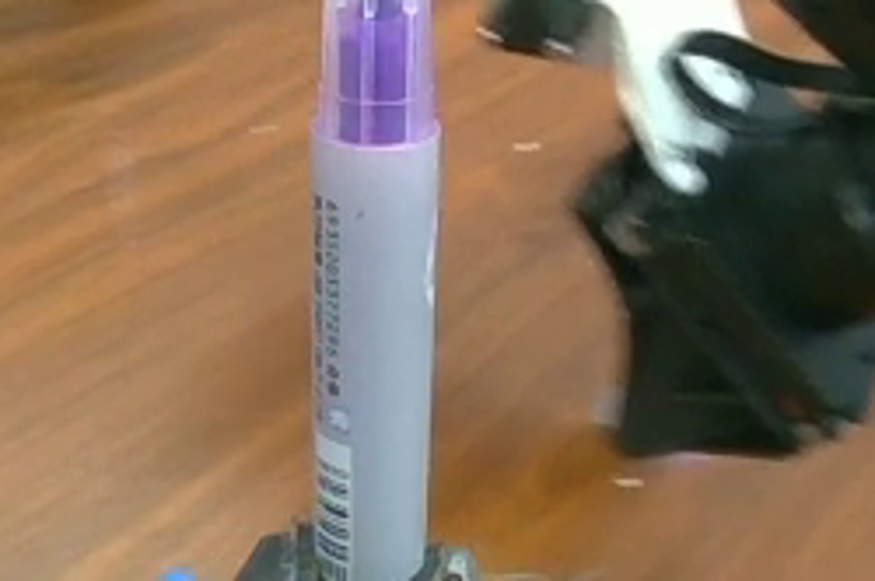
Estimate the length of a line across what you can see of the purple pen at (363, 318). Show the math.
True size ≈ 1.1 cm
Edge pixels: (313, 318), (435, 318)
Size in the image = 435 - 313 = 122 px
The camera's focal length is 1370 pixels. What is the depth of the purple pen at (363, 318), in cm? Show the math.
Distance from the camera = focal length * true size / size in the image = 1370 * 1.1 / 122 = 12.4 cm
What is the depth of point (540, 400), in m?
0.465
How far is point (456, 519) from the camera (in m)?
0.428
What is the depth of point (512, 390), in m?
0.462
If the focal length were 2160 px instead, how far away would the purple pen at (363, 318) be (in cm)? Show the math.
Distance from the camera = focal length * true size / size in the image = 2160 * 1.1 / 122 = 19.5 cm
